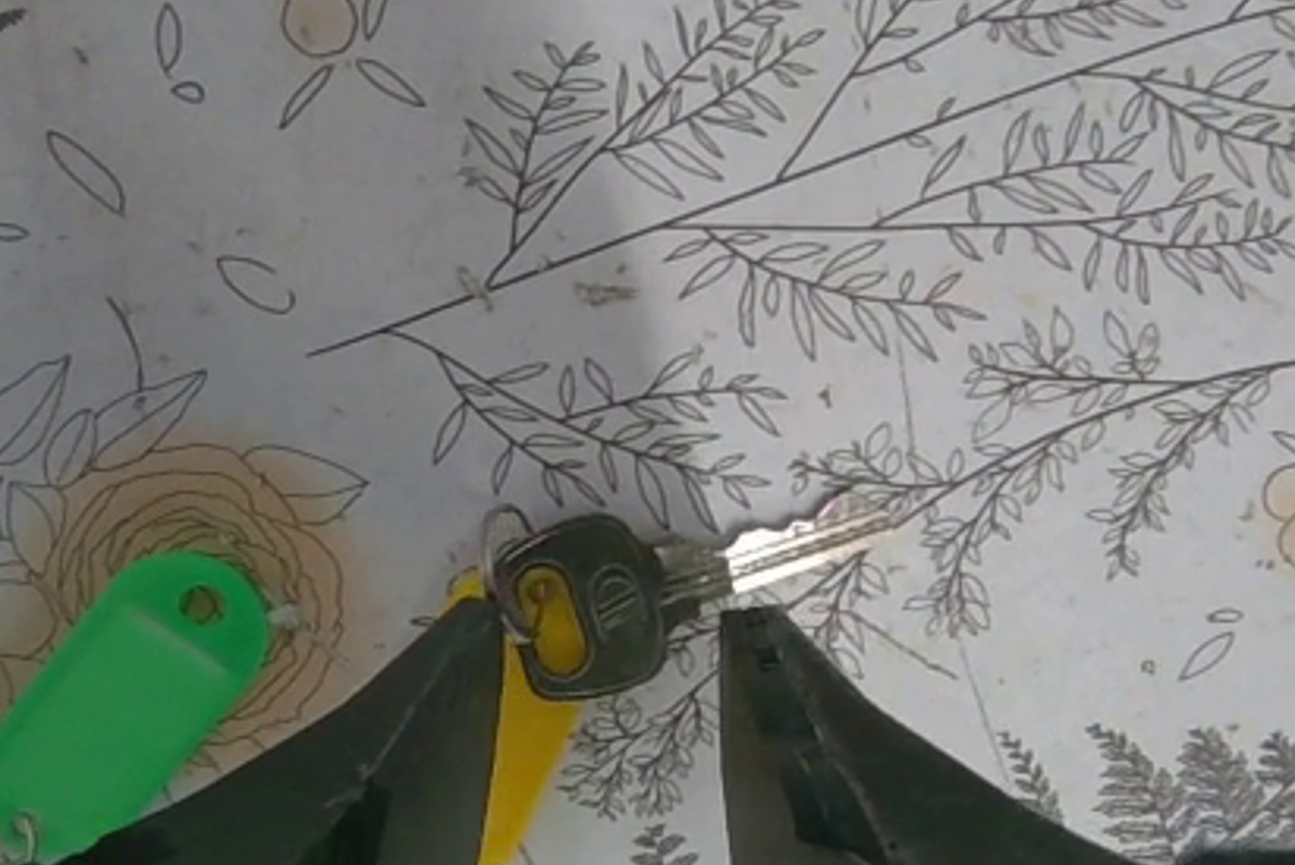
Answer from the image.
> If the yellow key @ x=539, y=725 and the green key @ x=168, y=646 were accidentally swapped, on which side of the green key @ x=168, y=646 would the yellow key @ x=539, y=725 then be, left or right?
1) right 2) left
2
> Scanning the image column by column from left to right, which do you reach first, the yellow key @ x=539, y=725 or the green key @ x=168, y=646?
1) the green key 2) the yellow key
1
